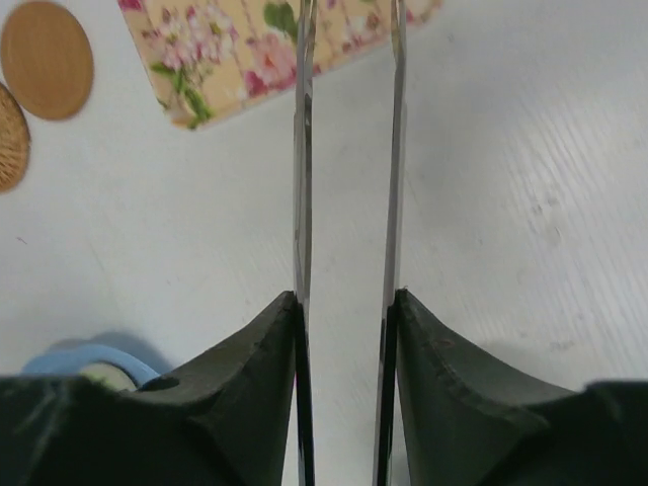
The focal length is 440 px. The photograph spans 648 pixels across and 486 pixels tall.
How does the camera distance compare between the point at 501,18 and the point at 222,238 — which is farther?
the point at 222,238

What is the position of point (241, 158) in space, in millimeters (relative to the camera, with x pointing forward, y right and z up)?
(328, -61, 63)

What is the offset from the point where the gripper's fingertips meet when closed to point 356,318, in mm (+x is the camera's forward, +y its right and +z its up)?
(177, 17, -37)

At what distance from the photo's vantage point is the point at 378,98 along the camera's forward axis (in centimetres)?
28.4

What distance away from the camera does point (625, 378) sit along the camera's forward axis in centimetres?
26.9

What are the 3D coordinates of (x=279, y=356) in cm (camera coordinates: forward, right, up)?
(10.5, -1.0, -2.7)

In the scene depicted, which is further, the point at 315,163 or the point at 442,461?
the point at 315,163

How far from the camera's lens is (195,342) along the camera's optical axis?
0.385 m

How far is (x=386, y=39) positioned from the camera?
27.3 cm

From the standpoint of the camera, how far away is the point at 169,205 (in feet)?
1.184

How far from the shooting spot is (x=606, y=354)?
0.270 m

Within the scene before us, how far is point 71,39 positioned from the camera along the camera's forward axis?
35.1cm

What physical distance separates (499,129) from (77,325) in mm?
412

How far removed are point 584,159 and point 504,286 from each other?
0.092m

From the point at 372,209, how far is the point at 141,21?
8.49 inches

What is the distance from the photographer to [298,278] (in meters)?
0.332

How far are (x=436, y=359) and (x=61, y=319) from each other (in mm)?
452

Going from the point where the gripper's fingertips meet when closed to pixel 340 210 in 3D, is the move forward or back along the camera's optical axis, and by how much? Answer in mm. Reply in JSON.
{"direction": "forward", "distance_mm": 161}

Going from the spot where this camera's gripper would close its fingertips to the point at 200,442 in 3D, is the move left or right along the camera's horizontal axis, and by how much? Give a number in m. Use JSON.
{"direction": "left", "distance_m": 0.023}

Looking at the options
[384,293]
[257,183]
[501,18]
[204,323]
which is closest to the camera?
[501,18]

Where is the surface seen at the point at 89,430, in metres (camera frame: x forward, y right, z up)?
(0.036, -0.019, -0.015)

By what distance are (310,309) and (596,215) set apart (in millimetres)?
206

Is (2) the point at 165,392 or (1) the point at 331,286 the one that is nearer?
(2) the point at 165,392

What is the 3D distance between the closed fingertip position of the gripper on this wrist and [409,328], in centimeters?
4.0

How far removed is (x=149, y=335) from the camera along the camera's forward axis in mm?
403

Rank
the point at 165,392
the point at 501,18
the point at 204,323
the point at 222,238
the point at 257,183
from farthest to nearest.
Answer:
the point at 204,323 → the point at 222,238 → the point at 257,183 → the point at 501,18 → the point at 165,392

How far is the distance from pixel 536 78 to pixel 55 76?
14.24 inches
